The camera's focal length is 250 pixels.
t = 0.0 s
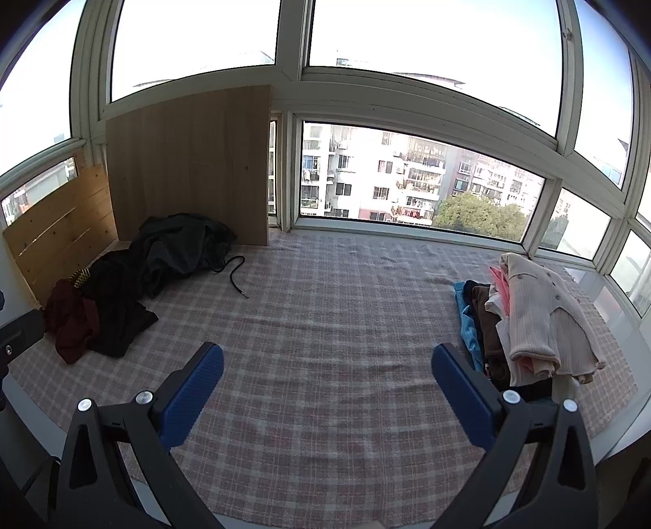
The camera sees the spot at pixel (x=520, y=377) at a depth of 285 mm.
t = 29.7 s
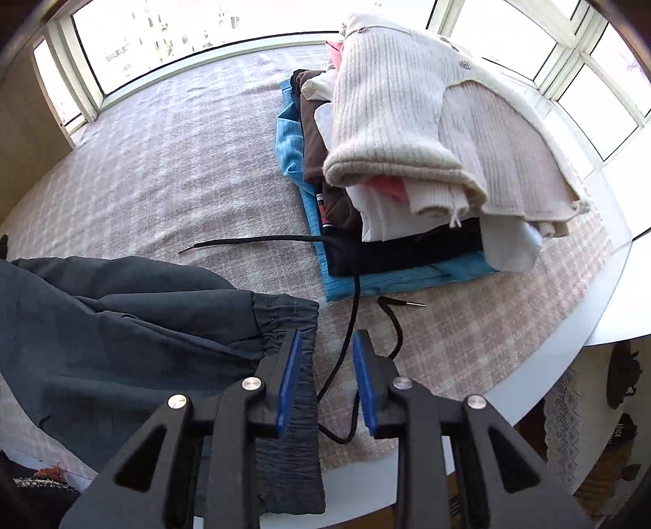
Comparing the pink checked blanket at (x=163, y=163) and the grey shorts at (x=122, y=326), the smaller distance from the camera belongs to the grey shorts.
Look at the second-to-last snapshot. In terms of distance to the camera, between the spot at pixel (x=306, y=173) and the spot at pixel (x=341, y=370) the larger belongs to the spot at pixel (x=306, y=173).
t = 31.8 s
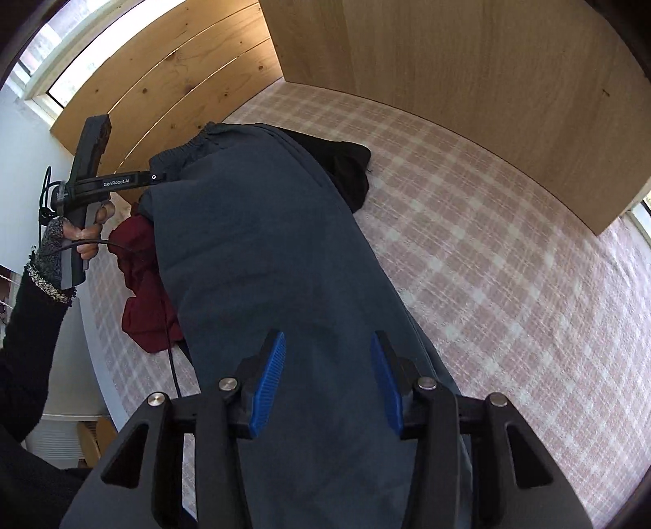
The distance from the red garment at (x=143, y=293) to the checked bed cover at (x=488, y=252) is 363 mm.
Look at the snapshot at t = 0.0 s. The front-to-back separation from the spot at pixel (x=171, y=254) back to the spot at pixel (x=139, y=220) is 119 mm.
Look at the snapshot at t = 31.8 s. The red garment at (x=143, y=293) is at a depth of 235 mm.
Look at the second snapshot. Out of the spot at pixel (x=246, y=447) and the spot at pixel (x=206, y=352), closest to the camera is the spot at pixel (x=246, y=447).
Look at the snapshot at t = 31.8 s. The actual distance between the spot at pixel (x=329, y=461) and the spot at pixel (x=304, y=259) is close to 172 mm.
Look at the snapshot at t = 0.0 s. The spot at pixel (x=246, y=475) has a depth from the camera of 228 mm.
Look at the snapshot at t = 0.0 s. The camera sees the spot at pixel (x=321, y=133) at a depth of 623 mm.
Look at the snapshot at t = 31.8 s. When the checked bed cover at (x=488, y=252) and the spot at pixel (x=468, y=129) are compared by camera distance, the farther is the spot at pixel (x=468, y=129).
